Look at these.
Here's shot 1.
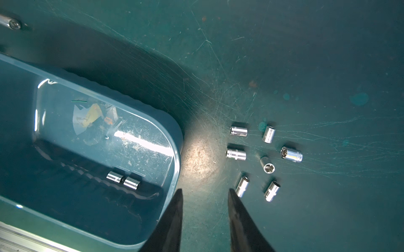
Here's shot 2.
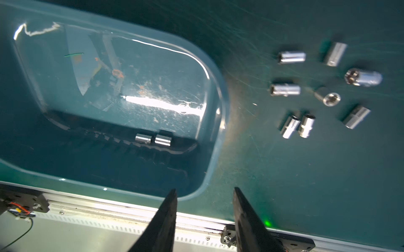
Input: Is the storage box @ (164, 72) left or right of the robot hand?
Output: left
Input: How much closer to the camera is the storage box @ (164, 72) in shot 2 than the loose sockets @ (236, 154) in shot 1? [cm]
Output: 3.4 centimeters
